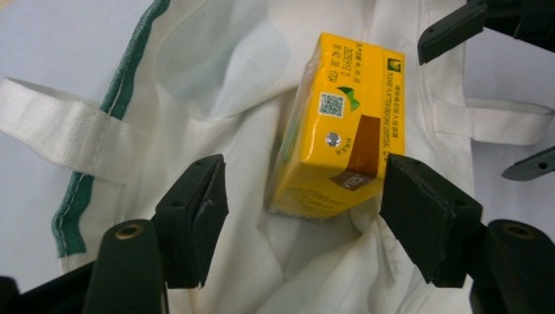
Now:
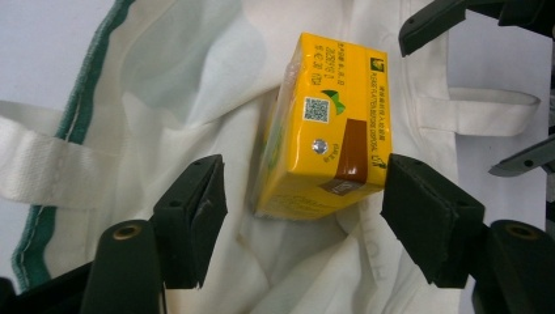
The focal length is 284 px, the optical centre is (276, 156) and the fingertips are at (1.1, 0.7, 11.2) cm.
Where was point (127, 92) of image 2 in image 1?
[158, 81]
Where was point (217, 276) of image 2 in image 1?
[239, 263]
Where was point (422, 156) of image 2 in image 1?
[438, 159]
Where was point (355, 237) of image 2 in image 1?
[372, 232]
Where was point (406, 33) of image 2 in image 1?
[425, 41]
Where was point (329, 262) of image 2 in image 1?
[344, 257]
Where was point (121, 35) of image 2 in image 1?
[161, 24]
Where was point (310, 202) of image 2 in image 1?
[323, 197]
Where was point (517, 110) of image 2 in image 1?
[532, 119]
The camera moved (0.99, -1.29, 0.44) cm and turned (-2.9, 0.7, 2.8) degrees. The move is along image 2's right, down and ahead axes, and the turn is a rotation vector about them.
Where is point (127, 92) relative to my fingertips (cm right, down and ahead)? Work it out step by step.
Same point in image 1: (158, 81)
Lens distortion: small
Without the rotation = (158, 81) rotated by (2.9, -0.7, -2.8) degrees = (148, 71)
Parallax in x = 148 - 127 = 21 px
Pixels from centre = 148 - 276 = -128 px
Depth = (focal length * move right - pixels from centre * move ahead) / parallax = (284 * 0.99 - (-128) * 0.44) / 21 = (281.16 - (-56.32)) / 21 = 337.48 / 21 = 16.1 cm
Right of the camera = (x - centre x) * depth / focal length = (127 - 276) * 16.1 / 284 = -8.4 cm
Down from the camera = (y - centre y) * depth / focal length = (92 - 156) * 16.1 / 284 = -3.6 cm
From the fingertips = (right, down, depth) - fingertips = (-8.4, -3.6, 16.1) - (1.1, 0.7, 11.2) = (-9.5, -4.3, 4.9) cm
If I closed now, would that point be between the fingertips? no
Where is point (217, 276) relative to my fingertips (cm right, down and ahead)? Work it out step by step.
Same point in image 1: (239, 263)
Lens distortion: small
Without the rotation = (239, 263) rotated by (2.9, -0.7, -2.8) degrees = (241, 249)
Parallax in y = 249 - 276 = -27 px
Pixels from centre = 249 - 156 = 93 px
Depth = (focal length * move down - pixels from centre * move ahead) / parallax = (284 * (-1.29) - 93 * 0.44) / (-27) = (-366.36 - 40.92) / (-27) = -407.28 / (-27) = 15.1 cm
Right of the camera = (x - centre x) * depth / focal length = (217 - 276) * 15.1 / 284 = -3.1 cm
Down from the camera = (y - centre y) * depth / focal length = (276 - 156) * 15.1 / 284 = 6.4 cm
From the fingertips = (right, down, depth) - fingertips = (-3.1, 6.4, 15.1) - (1.1, 0.7, 11.2) = (-4.2, 5.7, 3.9) cm
If I closed now, would that point be between the fingertips? no
